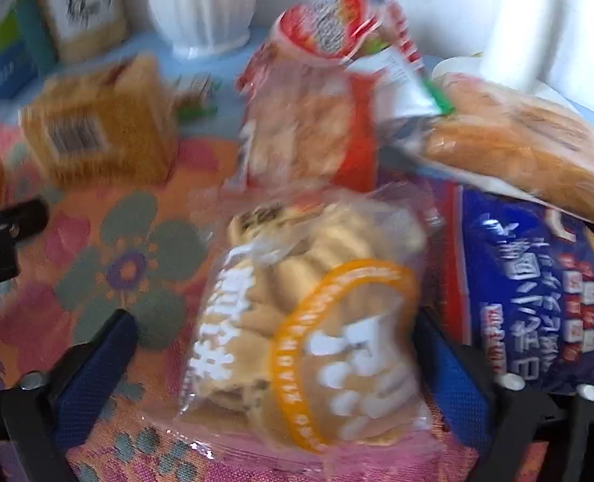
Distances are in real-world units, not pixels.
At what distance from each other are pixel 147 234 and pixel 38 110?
8.3 centimetres

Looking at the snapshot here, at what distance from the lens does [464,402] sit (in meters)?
0.072

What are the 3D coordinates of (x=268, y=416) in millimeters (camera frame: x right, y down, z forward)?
(-6, 40, 68)

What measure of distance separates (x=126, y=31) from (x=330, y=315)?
0.393 meters

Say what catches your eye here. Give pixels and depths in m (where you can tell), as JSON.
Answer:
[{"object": "blue bag", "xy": [544, 284], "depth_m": 0.095}, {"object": "clear biscuit packet", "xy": [311, 332]}, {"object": "bread packet", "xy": [526, 144], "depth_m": 0.126}, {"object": "red packet", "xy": [320, 90], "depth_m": 0.119}, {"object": "yellow cracker pack", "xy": [100, 126], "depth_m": 0.121}]

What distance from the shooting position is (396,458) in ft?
0.288

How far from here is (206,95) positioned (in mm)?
183

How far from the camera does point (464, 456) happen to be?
0.281ft

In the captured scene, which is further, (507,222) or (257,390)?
(507,222)

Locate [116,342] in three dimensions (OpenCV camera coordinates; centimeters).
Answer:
(-5.6, 3.3, 9.1)

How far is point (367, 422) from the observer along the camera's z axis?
7.2 cm

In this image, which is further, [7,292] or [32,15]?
[32,15]

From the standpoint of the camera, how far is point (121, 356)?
0.308ft

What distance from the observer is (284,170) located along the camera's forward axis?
11.3 cm

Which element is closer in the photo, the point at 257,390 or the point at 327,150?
the point at 257,390

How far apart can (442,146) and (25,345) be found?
20.1cm

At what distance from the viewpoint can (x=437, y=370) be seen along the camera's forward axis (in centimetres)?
8.7

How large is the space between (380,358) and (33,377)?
0.285 ft
